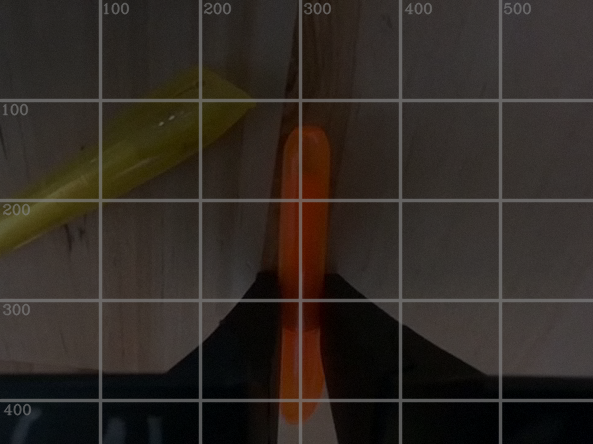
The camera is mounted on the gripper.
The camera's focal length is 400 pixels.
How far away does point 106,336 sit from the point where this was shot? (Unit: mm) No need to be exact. 114
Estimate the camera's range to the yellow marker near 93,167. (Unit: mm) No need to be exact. 86
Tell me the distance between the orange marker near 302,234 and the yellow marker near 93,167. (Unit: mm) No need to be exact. 50
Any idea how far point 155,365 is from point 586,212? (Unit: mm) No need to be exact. 128
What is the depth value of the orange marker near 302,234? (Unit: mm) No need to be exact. 96
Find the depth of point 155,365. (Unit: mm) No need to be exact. 121
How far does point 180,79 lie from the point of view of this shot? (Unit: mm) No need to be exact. 83
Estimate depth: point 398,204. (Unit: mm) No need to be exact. 101
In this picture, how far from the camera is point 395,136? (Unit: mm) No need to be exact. 94
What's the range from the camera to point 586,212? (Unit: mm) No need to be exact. 107
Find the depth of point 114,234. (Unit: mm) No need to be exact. 100
